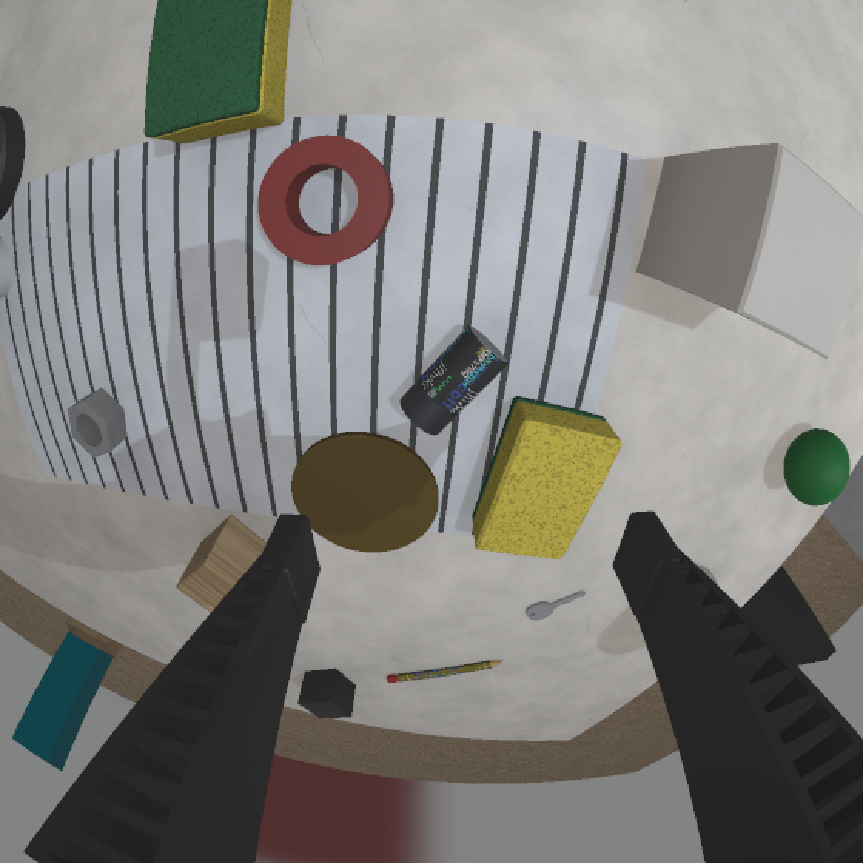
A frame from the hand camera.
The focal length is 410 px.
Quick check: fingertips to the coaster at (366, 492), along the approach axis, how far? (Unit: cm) 12.3 centimeters
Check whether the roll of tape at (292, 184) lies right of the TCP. no
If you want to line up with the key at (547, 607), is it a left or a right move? right
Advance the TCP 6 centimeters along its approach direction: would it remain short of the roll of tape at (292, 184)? yes
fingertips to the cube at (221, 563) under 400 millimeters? yes
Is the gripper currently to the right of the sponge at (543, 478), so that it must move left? no
